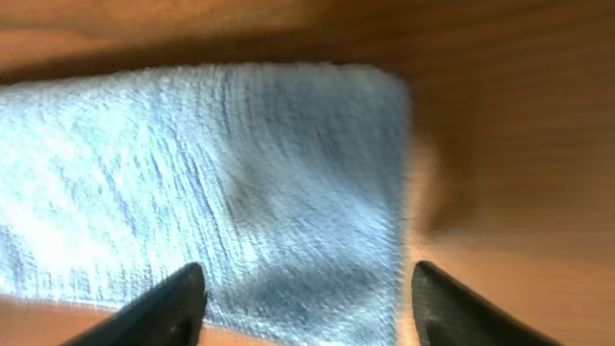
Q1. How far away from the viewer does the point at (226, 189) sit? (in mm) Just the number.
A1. 106

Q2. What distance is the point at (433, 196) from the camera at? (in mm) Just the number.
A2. 99

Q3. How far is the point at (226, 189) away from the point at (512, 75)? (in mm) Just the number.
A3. 90

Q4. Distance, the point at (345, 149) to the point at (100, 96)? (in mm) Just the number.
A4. 90

